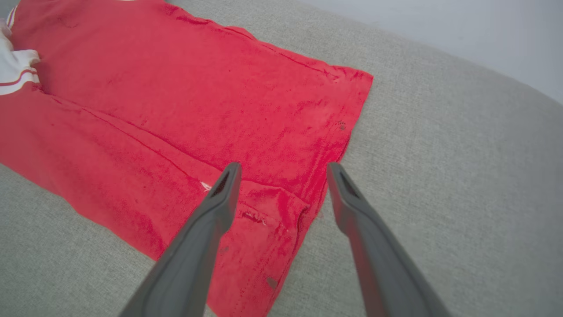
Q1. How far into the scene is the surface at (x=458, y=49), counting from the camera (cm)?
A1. 41.3 cm.

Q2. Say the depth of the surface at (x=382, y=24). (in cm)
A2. 43.8 cm.

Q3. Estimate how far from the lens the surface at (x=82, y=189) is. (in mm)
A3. 167 mm.

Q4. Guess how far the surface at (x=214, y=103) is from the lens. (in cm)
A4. 21.0 cm.

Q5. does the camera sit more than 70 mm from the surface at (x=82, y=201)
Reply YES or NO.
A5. YES.

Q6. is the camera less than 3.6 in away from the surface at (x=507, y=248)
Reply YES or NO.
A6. NO.

